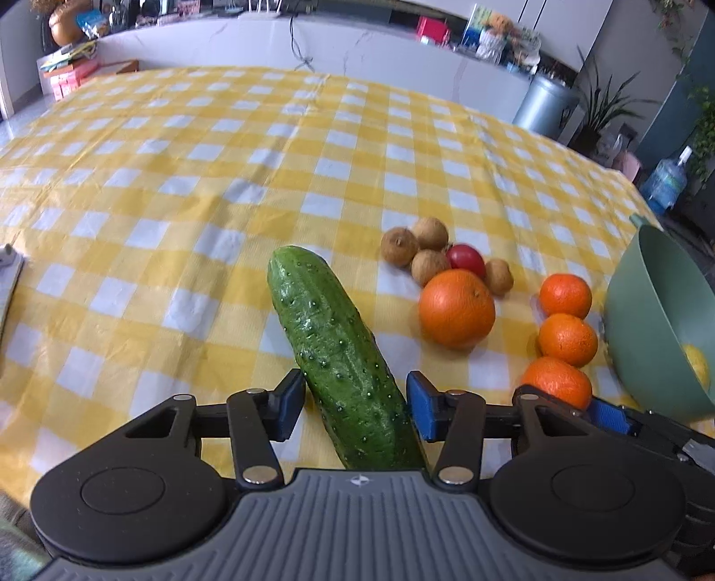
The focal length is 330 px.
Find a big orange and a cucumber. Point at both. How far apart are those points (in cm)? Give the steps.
Big orange: pixel (457, 309), depth: about 17.8 cm
Cucumber: pixel (333, 344), depth: about 13.8 cm
Offset across the image: about 6.6 cm
Depth offset = 17.8 - 13.8 = 4.0 cm
Straight-line distance = sqrt(offset across the image^2 + depth offset^2) = sqrt(6.6^2 + 4.0^2) = 7.7 cm
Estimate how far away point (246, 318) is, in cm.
18.7
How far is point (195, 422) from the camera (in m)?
0.082
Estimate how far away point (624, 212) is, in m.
0.403
